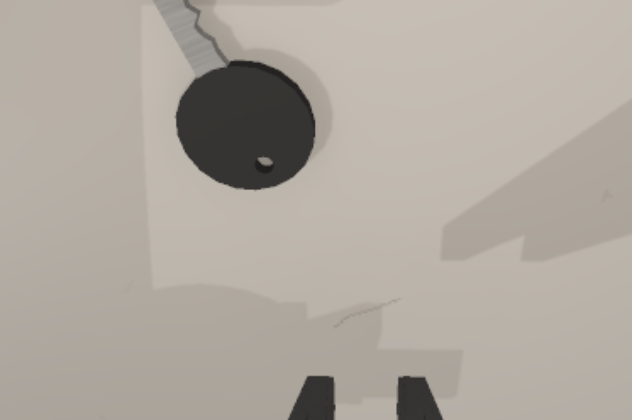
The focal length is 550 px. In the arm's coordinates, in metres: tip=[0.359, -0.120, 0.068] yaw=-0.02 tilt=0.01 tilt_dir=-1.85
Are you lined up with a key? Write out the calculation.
Key: at (232, 102)
Spot straight below the gripper: (366, 300)
Offset right in the picture ≈ -0.027 m
Offset up in the picture ≈ 0.055 m
Picture right, in the arm's axes = (cos(yaw), sin(yaw)) = (cos(-0.02), sin(-0.02)) = (1.000, -0.020)
Picture up, in the arm's axes = (-sin(yaw), cos(yaw)) = (0.020, 1.000)
Move = offset right * picture right + offset up * picture up = -0.027 * (1.000, -0.020) + 0.055 * (0.020, 1.000) = (-0.026, 0.056) m
Goal = tip + move = (0.359, -0.120) + (-0.026, 0.056) = (0.333, -0.064) m
Distance to move = sqrt((-0.026)^2 + 0.056^2) = 0.062 m
Lined up (within 0.02 m)? 0.062 >= 0.02, so no
